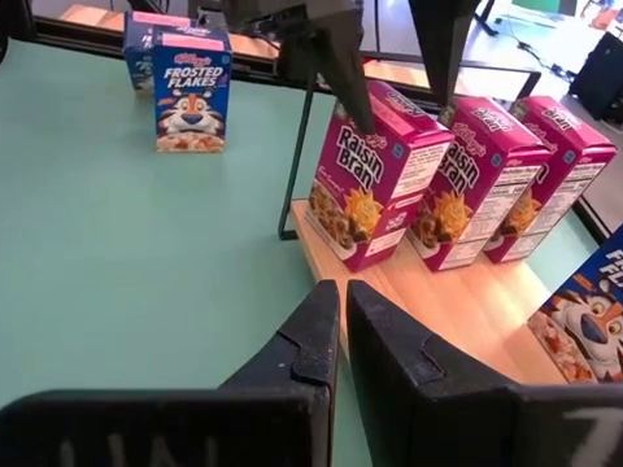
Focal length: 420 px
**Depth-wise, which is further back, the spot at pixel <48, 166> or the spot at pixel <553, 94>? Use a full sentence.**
In terms of distance to the camera, between the spot at pixel <48, 166> and the spot at pixel <553, 94> the larger belongs to the spot at pixel <553, 94>.

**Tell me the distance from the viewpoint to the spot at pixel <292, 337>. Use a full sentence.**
The spot at pixel <292, 337> appears at a camera distance of 2.9 inches.

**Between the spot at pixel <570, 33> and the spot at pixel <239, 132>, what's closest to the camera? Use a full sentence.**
Measured from the camera, the closer of the spot at pixel <570, 33> and the spot at pixel <239, 132> is the spot at pixel <239, 132>.

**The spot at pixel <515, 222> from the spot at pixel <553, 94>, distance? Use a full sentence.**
The distance from the spot at pixel <515, 222> to the spot at pixel <553, 94> is 131.1 inches.

